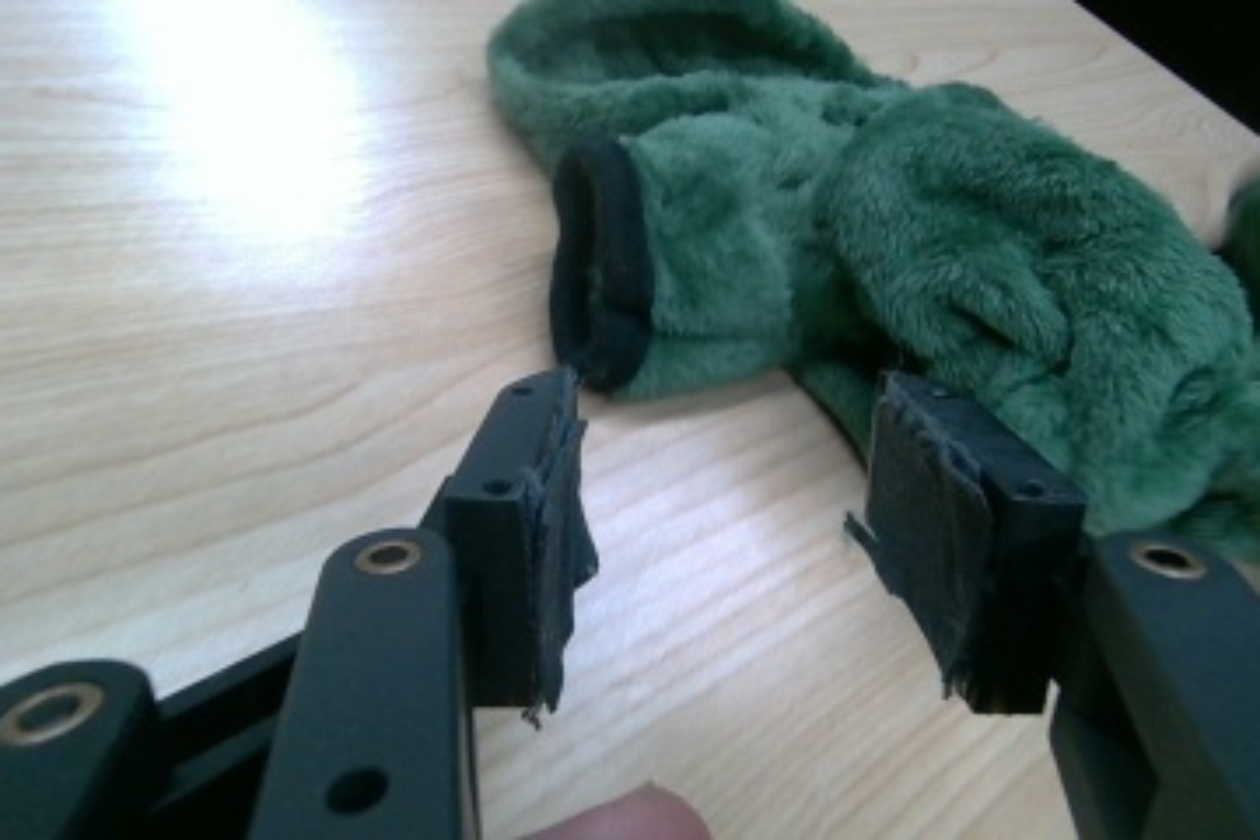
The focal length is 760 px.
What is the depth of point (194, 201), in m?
0.156
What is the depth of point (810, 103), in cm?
19.7
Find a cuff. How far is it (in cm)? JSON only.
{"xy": [600, 264], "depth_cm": 15.4}
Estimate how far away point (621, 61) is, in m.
0.213
